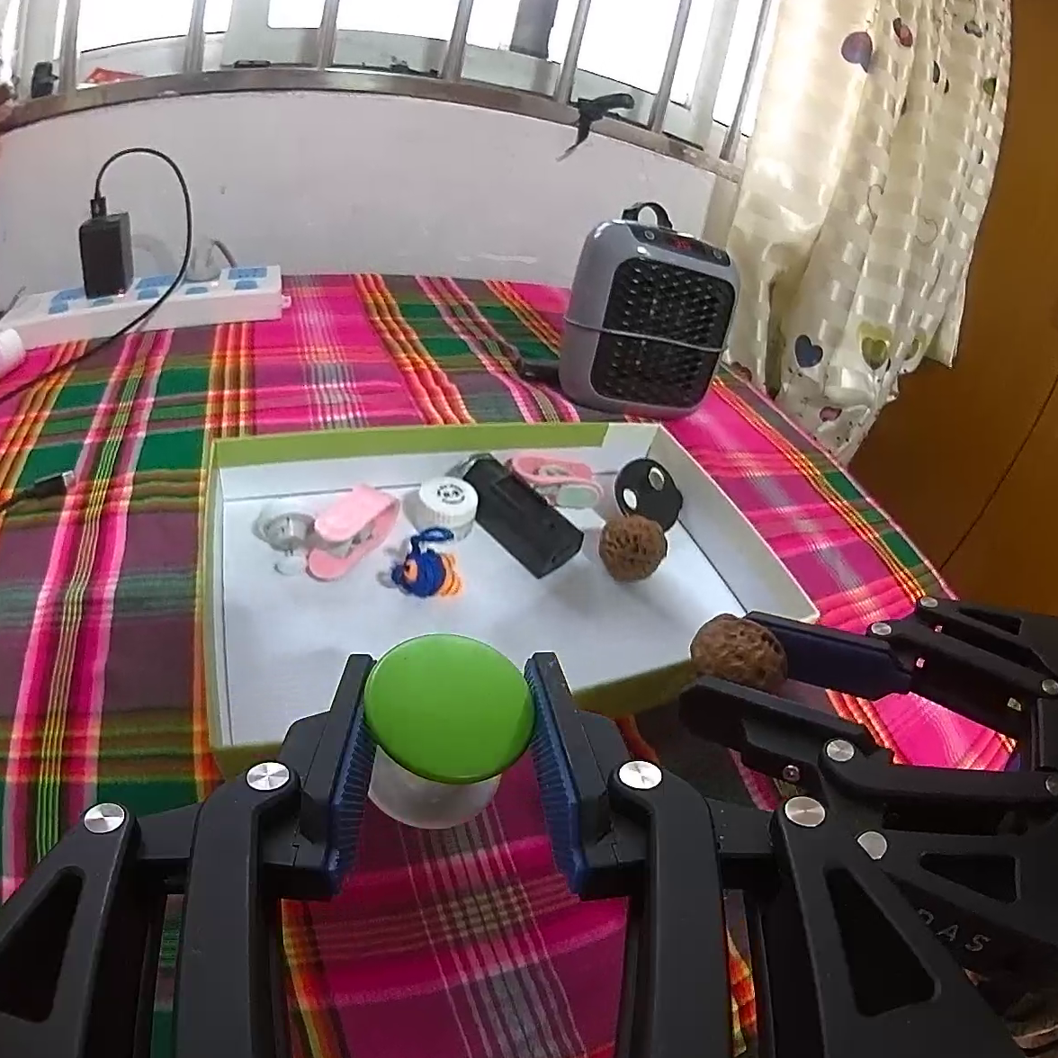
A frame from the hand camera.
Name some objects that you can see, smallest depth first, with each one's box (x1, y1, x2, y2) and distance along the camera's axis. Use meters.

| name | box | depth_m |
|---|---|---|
| shallow white box | [200, 423, 818, 774] | 0.195 |
| blue orange toy | [390, 527, 462, 597] | 0.212 |
| pink clip | [307, 485, 399, 580] | 0.218 |
| white round cap | [408, 476, 479, 539] | 0.241 |
| black rectangular device | [462, 455, 584, 578] | 0.244 |
| pink clip | [509, 453, 603, 508] | 0.271 |
| black round disc | [614, 458, 683, 530] | 0.274 |
| gray portable heater | [557, 202, 740, 418] | 0.309 |
| black rectangular device | [79, 212, 134, 300] | 0.328 |

